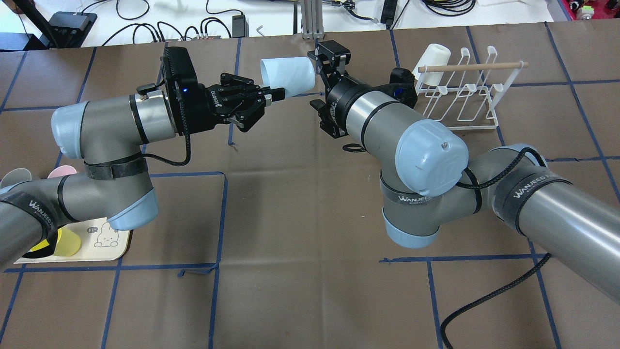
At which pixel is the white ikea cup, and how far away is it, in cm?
(435, 55), 81.9 cm
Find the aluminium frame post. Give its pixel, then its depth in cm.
(312, 28), 103.4 cm
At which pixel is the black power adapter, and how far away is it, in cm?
(240, 25), 120.7 cm
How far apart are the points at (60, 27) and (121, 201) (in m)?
1.143
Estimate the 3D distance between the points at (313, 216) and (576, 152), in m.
0.693
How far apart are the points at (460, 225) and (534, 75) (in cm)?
52.0
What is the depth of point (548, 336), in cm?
70.1
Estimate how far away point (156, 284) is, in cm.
78.4
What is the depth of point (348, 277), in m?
0.772
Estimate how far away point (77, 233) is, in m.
0.838
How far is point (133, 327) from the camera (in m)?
0.748
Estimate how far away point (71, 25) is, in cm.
123.1
